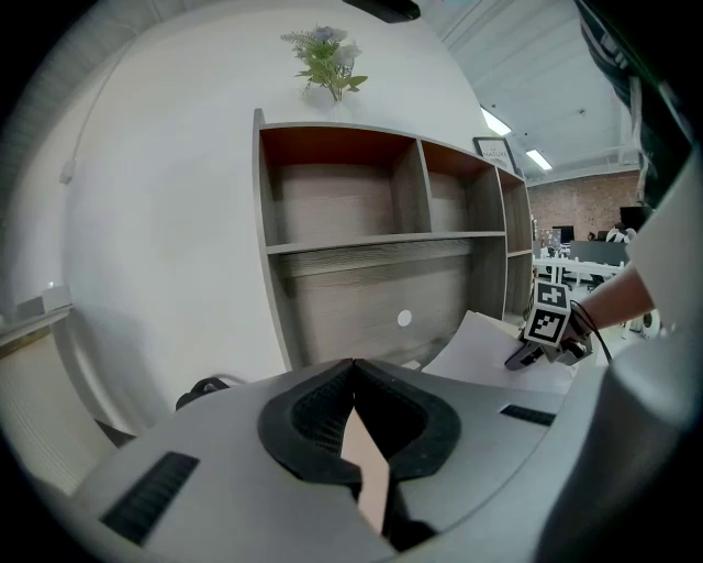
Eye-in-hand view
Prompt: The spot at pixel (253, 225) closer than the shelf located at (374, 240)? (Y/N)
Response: N

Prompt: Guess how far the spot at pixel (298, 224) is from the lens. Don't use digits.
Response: three hundred fifty-eight millimetres

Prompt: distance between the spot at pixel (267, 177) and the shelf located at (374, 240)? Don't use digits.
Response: two hundred forty-five millimetres

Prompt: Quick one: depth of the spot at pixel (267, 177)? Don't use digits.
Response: two hundred seventy-six millimetres

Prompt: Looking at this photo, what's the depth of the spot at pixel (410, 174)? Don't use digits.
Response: three hundred twenty-nine millimetres

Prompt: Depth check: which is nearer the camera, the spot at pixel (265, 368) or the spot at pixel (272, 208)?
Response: the spot at pixel (272, 208)

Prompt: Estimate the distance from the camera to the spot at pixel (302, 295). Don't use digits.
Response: three hundred seventy-seven millimetres

